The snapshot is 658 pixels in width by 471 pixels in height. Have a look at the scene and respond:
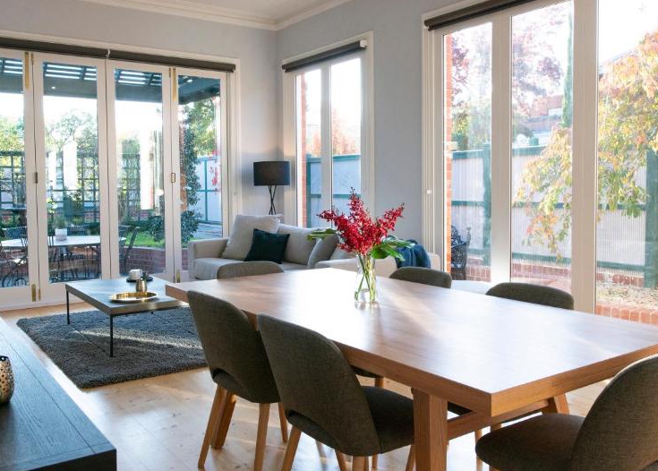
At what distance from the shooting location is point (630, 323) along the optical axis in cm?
220

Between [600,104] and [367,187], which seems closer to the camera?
[600,104]

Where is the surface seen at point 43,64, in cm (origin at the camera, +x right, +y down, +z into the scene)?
(-276, -165, 595)

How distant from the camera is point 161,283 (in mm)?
5239

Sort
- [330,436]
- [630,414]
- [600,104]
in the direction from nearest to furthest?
[630,414] < [330,436] < [600,104]

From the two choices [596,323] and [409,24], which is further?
[409,24]

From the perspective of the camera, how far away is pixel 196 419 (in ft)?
10.6

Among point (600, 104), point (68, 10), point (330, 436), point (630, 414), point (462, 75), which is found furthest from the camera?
point (68, 10)

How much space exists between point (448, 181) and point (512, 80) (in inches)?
38.7

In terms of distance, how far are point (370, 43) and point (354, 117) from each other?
744 millimetres

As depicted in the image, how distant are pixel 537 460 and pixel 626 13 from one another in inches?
130

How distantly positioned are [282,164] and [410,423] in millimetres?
5053

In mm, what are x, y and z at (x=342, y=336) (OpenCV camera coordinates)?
(42, 319, 2009)

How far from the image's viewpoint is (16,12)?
573 centimetres

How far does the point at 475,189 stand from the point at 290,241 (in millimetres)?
1940

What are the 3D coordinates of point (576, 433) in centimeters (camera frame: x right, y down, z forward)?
(72, 58, 187)

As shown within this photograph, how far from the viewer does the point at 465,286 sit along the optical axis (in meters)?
4.62

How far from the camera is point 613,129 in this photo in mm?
4096

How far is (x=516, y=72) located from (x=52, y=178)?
14.4ft

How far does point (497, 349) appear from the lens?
182 centimetres

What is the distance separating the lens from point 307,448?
2897mm

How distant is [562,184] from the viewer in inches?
173

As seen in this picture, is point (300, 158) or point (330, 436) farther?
point (300, 158)
